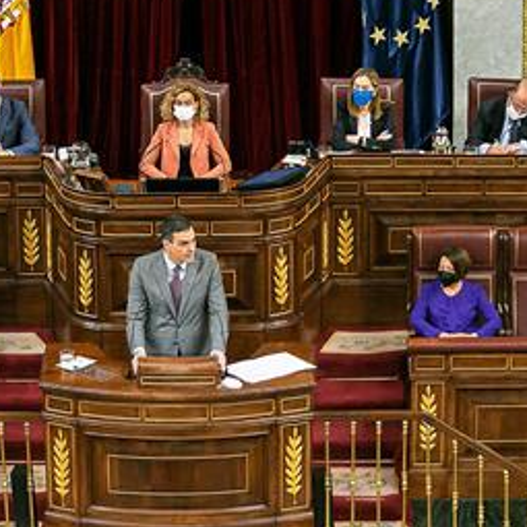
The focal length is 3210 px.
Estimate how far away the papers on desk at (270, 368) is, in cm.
1348.4
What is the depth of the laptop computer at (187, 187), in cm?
1632.8
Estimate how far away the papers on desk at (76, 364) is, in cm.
1360.9
